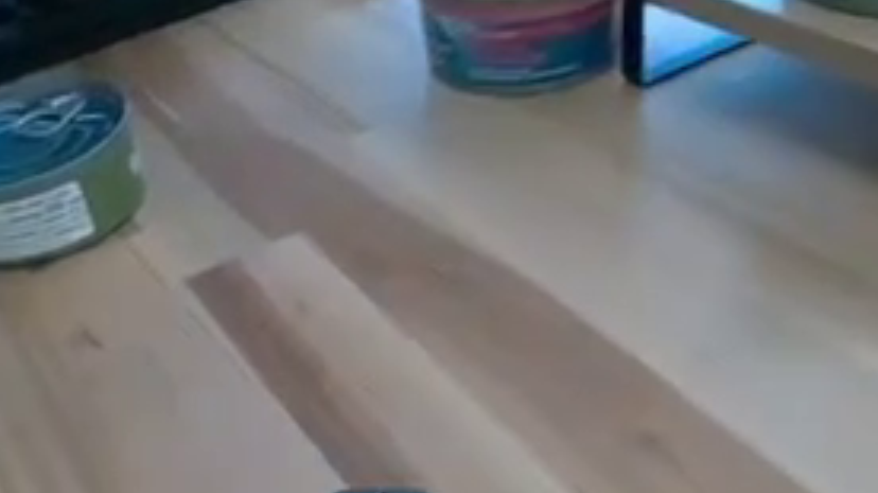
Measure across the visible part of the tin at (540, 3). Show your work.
Actual size: about 7.0 cm
Edge pixels: (424, 3), (612, 3)
Size in pixels = 612 - 424 = 188 px
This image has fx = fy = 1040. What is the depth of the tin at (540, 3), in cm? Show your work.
Depth = focal length * actual size / size in pixels = 1040 * 7.0 / 188 = 38.7 cm
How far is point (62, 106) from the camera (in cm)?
39.6
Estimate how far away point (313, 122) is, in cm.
42.0
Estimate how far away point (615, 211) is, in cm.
33.6
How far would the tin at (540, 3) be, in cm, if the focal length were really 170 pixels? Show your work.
Depth = focal length * actual size / size in pixels = 170 * 7.0 / 188 = 6.3 cm
